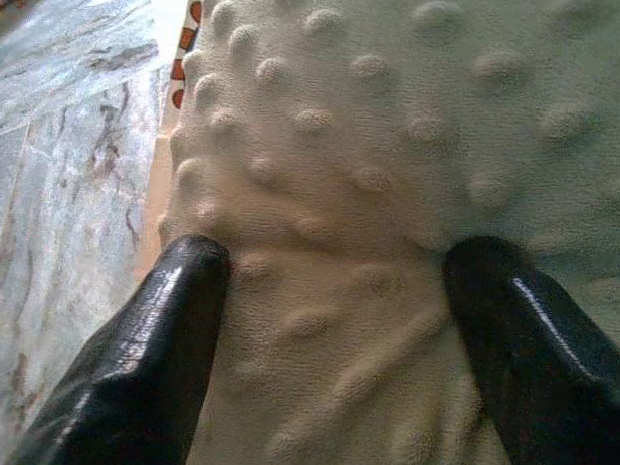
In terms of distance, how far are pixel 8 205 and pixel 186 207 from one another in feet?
2.551

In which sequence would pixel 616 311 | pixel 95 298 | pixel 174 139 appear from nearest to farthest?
pixel 616 311
pixel 174 139
pixel 95 298

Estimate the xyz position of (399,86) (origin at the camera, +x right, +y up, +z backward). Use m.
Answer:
(0.020, 0.032, -0.090)

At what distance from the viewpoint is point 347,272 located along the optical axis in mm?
98

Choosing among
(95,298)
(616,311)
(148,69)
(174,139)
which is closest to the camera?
(616,311)

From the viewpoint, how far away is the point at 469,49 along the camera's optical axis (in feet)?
0.282

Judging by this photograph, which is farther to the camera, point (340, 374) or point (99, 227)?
point (99, 227)

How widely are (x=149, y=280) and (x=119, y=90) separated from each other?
832 millimetres

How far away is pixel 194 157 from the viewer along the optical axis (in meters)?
0.113

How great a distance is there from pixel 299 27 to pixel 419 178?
0.157 feet

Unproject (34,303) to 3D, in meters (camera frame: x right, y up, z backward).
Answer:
(-0.397, -0.103, -0.587)

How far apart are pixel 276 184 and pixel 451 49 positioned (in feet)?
0.162

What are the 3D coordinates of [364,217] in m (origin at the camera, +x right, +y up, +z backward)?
(0.013, 0.003, -0.097)

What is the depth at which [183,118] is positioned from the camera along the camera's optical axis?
4.77 inches

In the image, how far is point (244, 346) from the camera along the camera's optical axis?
0.092m

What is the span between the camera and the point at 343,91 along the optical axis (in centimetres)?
9.6

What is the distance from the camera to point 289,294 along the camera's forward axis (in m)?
0.096

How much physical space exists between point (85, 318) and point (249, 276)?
548mm

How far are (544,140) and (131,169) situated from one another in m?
0.685

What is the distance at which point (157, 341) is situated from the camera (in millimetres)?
62

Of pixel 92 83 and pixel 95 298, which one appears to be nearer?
pixel 95 298

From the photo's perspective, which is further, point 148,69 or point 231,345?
point 148,69

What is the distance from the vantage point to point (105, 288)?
1.852 ft
